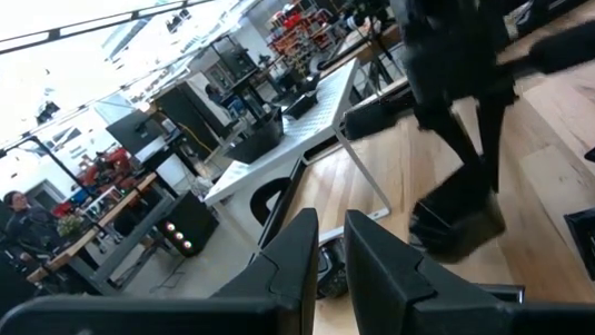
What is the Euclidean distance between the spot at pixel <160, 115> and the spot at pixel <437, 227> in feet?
14.6 ft
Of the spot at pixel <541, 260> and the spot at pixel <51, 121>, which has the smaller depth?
The spot at pixel <541, 260>
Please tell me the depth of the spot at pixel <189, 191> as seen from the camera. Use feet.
11.8 ft
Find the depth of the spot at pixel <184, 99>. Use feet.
15.0 ft
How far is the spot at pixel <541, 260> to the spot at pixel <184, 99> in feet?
15.4 ft
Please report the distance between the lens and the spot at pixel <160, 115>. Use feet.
14.1 ft
